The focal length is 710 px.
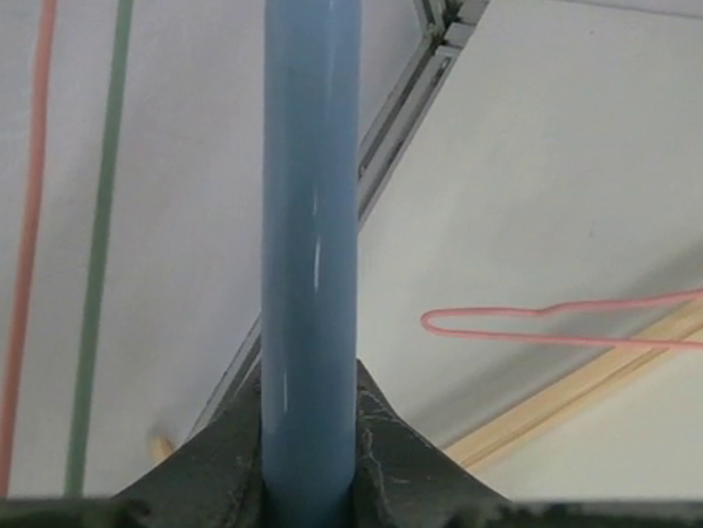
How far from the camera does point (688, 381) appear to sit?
0.476 m

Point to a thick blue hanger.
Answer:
(310, 136)

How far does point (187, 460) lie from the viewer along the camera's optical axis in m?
0.089

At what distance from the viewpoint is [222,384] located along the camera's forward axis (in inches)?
24.36

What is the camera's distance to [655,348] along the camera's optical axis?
18.93 inches

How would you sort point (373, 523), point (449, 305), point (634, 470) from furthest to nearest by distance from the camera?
point (449, 305) → point (634, 470) → point (373, 523)

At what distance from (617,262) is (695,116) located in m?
0.138

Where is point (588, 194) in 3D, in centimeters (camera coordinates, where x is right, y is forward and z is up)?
(18.3, 56.1, 5.3)

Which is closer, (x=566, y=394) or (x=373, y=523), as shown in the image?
(x=373, y=523)

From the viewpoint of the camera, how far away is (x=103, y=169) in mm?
458

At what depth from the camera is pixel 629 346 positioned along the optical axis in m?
0.477

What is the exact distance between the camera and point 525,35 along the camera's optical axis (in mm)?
655

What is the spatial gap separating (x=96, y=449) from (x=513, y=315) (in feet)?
1.090

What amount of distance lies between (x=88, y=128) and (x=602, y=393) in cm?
37.7

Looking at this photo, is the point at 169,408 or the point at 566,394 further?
the point at 169,408

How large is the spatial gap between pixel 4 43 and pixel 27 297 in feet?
0.506

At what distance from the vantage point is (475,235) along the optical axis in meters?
0.576

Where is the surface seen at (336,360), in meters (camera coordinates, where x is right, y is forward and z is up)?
(-0.002, 0.089, -0.012)
